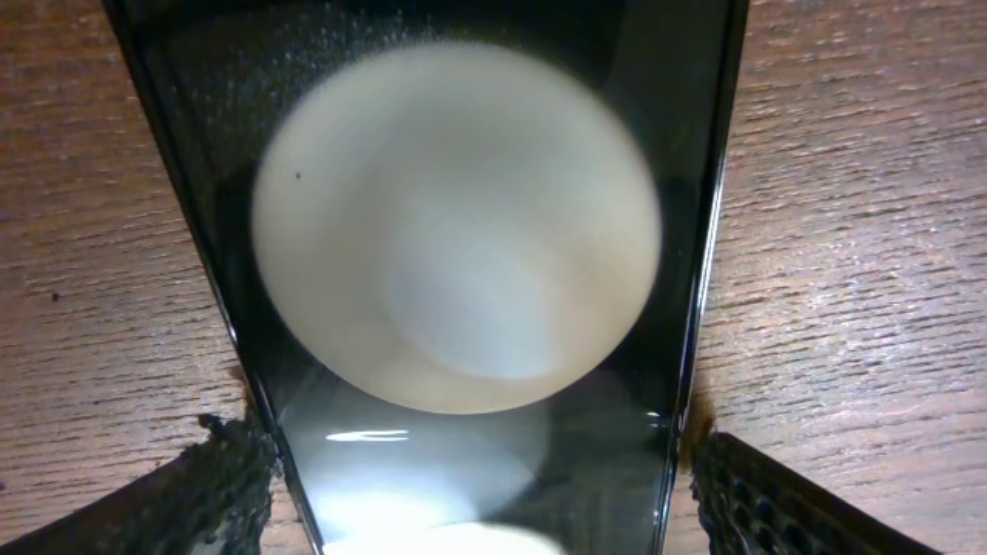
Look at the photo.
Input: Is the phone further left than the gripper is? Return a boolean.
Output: False
